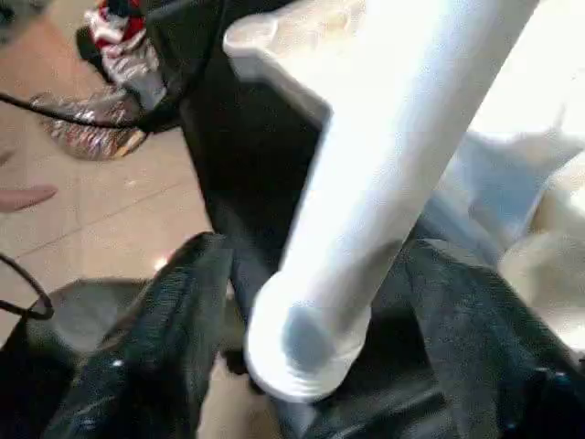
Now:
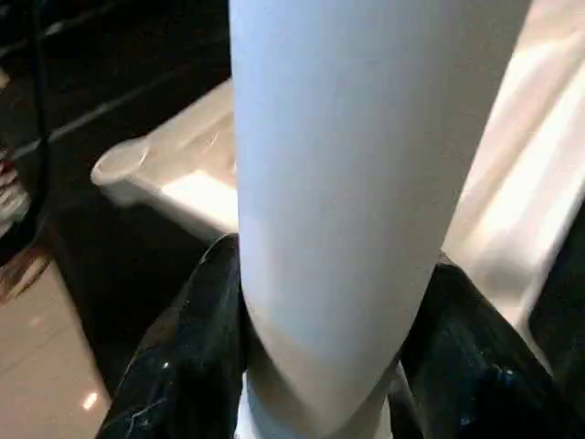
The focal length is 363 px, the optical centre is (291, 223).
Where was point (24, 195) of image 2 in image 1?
[159, 61]
